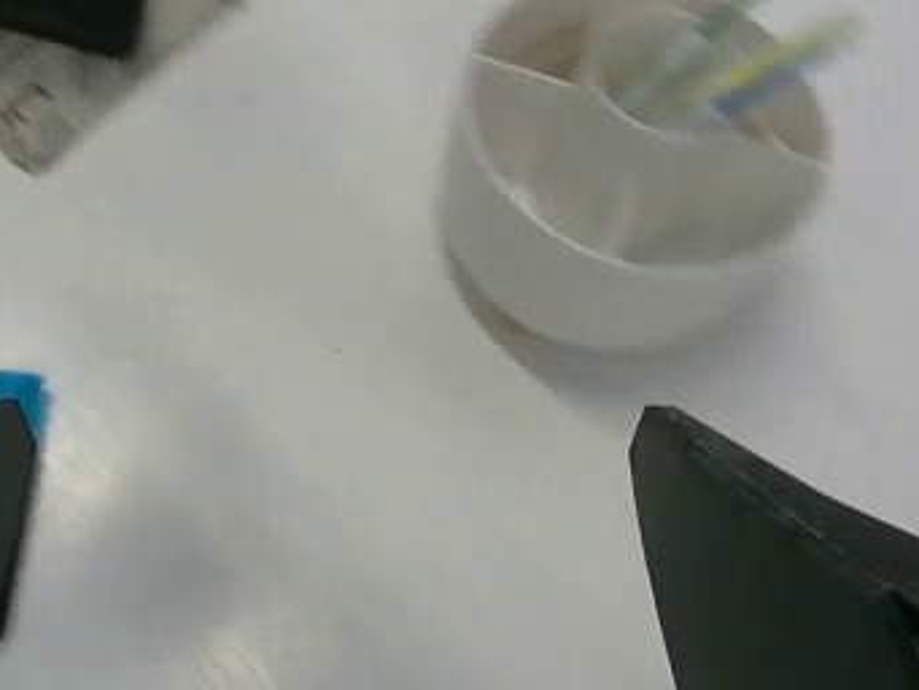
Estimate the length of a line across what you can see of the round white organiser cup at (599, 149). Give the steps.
Real span ≈ 14.6 cm
Opposite edges: (480, 42), (753, 287)
Span in pixels = √((753 - 480)² + (287 - 42)²) = 367 px
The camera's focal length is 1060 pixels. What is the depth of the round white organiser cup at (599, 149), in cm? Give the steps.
Distance = focal length · real span / span in pixels = 1060 · 14.6 / 367 = 42.2 cm
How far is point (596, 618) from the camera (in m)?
0.42
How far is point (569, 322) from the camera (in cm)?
42.7
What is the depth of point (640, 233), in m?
0.44
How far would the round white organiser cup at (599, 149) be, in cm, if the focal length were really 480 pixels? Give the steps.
Distance = focal length · real span / span in pixels = 480 · 14.6 / 367 = 19.1 cm
